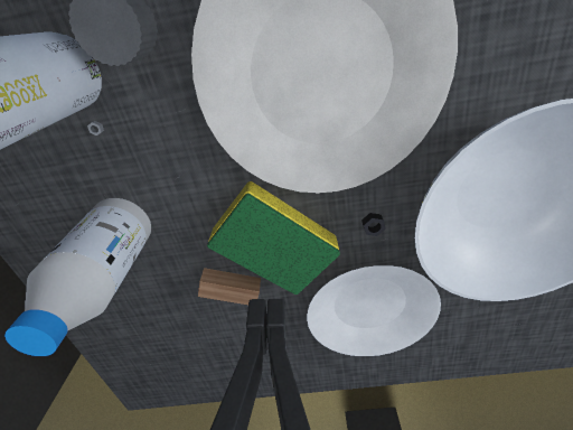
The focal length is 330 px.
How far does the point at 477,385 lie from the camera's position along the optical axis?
208.3 cm

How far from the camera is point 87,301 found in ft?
0.759

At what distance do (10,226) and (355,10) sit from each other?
14.53 inches

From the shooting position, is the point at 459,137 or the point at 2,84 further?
the point at 459,137

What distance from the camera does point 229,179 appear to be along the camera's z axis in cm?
29.8

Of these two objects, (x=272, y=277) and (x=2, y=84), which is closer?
(x=2, y=84)

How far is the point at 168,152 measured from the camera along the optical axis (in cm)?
28.4

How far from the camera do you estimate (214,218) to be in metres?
0.320

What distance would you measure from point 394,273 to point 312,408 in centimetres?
226.3

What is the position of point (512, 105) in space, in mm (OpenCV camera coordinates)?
(181, -88, 263)

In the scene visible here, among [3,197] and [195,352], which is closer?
[3,197]

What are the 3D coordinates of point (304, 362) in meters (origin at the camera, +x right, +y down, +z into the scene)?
(0.025, 0.199, 0.444)

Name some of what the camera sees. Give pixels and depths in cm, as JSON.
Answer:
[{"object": "block", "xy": [228, 287], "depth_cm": 33.9}, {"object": "plate", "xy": [322, 84], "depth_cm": 25.0}, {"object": "nut", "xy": [370, 220], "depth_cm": 30.9}, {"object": "cap", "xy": [113, 29], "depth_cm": 20.7}, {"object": "can", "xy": [43, 82], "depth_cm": 18.8}, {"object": "bottle", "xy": [80, 276], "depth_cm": 22.9}]

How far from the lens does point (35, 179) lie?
0.976 feet

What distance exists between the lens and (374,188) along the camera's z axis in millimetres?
302

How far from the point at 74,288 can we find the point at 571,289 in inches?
19.38

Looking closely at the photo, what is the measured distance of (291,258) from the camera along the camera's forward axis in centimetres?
30.8

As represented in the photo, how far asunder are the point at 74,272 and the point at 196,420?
8.406 ft
